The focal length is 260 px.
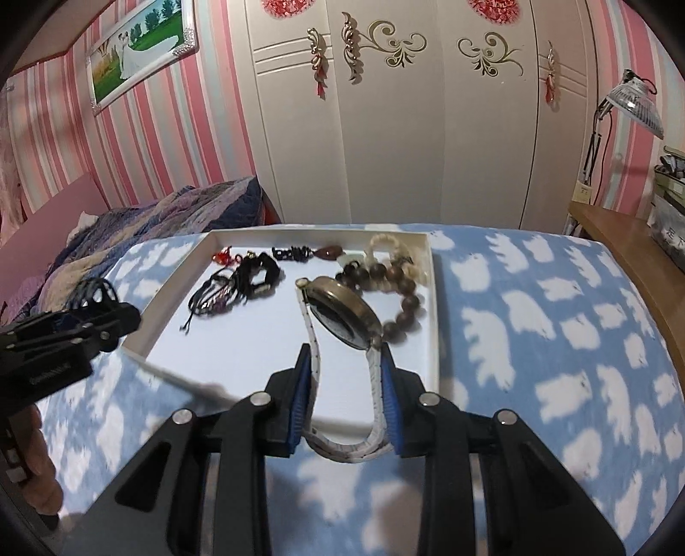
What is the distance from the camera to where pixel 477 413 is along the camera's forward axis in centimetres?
18.1

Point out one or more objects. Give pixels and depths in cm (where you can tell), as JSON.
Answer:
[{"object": "wristwatch", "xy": [343, 317], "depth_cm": 10.9}, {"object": "pale bead bracelet", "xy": [385, 248]}]

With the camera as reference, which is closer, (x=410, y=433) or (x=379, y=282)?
(x=410, y=433)

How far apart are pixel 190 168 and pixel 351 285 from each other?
197.5 centimetres

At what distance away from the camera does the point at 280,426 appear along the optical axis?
6.6 centimetres

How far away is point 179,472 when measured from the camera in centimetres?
4.0

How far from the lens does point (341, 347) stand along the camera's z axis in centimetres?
24.6

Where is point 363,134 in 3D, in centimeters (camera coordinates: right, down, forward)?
(7.7, -56.2, 89.8)

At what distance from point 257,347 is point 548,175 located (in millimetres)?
1268

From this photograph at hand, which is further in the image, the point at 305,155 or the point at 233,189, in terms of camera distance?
the point at 233,189

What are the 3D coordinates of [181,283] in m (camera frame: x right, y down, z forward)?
(-0.227, 0.004, 0.320)

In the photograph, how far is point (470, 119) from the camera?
78.2cm

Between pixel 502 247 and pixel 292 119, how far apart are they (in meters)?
0.907

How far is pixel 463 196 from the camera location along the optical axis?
100.3 cm

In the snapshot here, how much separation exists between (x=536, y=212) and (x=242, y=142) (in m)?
1.767

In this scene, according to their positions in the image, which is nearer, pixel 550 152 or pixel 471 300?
pixel 471 300

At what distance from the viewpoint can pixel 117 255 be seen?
2.996ft

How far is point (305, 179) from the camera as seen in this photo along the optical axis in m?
1.054
